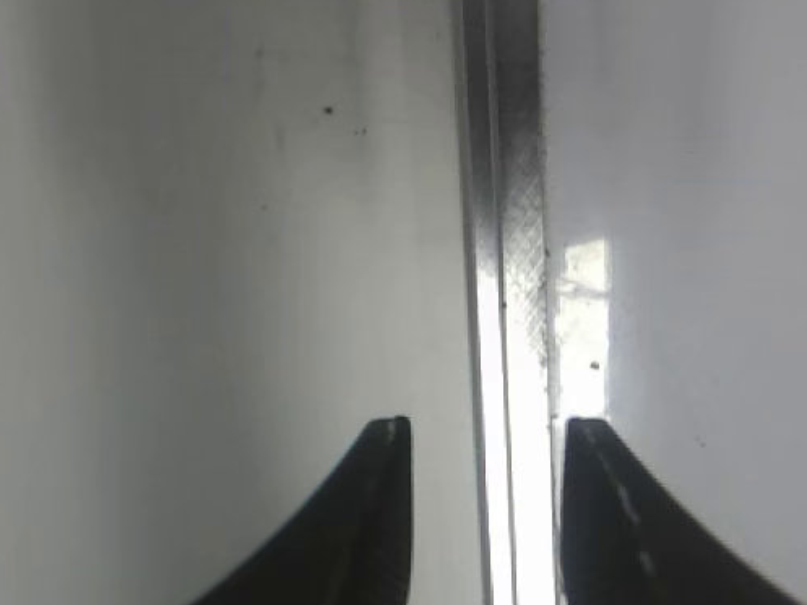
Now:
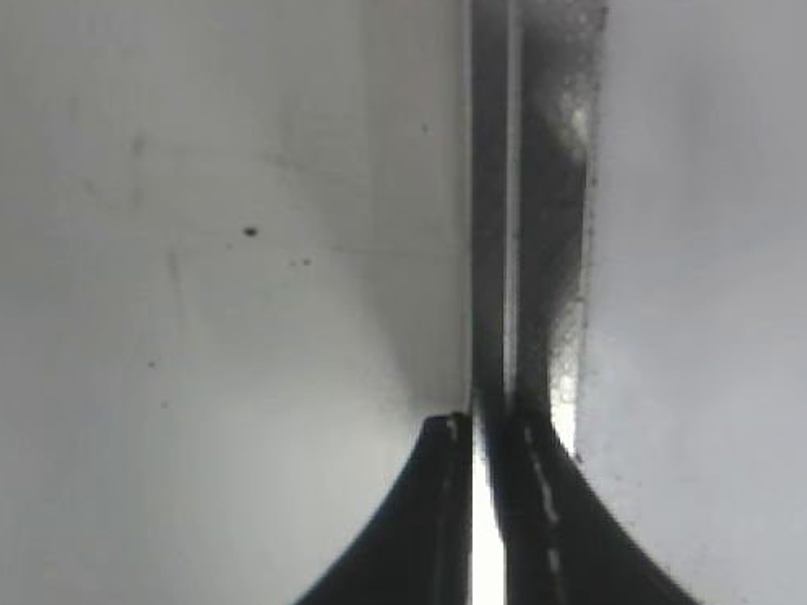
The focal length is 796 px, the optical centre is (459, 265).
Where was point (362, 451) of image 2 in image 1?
[400, 274]
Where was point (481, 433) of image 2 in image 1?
[481, 247]
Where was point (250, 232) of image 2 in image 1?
[328, 111]
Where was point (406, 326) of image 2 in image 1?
[430, 179]
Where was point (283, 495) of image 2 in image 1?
[345, 309]
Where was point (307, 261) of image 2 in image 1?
[364, 132]
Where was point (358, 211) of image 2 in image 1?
[398, 96]
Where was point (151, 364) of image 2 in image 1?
[259, 207]
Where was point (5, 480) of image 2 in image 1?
[156, 296]
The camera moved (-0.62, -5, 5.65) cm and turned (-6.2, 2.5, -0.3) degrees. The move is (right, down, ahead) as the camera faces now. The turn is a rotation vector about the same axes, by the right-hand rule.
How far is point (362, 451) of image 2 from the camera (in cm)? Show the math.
Same point in image 1: (400, 274)
Lens distortion: small
Without the rotation = (400, 274) rotated by (6.2, -2.5, 0.3) degrees = (365, 187)
Shift in y = 187 - 451 = -264 px
Pixels from centre = 187 - 265 = -78 px
Depth = (focal length × move down - pixels from centre × move ahead) / shift = (796 × (-5) - (-78) × 5.65) / (-264) = (-3980 - (-440.7)) / (-264) = -3539.3 / (-264) = 13.4 cm
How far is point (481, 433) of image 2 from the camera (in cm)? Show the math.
Same point in image 1: (481, 247)
Lens distortion: small
Without the rotation = (481, 247) rotated by (6.2, -2.5, 0.3) degrees = (447, 160)
Shift in y = 160 - 433 = -273 px
Pixels from centre = 160 - 265 = -105 px
Depth = (focal length × move down - pixels from centre × move ahead) / shift = (796 × (-5) - (-105) × 5.65) / (-273) = (-3980 - (-593.25)) / (-273) = -3386.75 / (-273) = 12.4 cm
